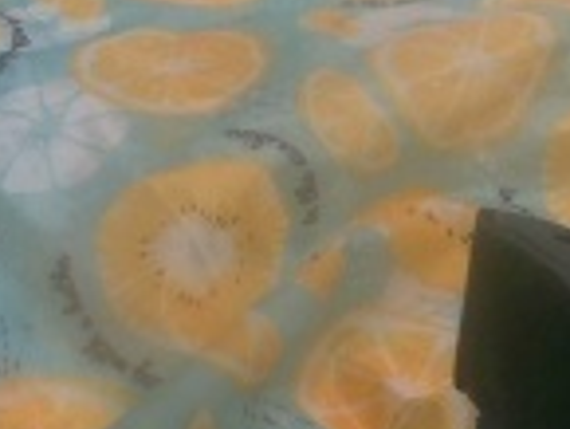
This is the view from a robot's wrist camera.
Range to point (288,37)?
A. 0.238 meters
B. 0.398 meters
A. 0.238 meters
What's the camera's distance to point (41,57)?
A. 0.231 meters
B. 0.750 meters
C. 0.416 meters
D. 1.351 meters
A. 0.231 meters
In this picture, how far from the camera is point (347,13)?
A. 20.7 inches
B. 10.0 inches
B. 10.0 inches
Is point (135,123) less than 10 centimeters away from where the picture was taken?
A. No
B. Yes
A. No
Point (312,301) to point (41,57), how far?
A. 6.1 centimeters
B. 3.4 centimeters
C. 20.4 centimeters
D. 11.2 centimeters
D. 11.2 centimeters
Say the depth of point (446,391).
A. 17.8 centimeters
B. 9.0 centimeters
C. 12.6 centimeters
A. 17.8 centimeters
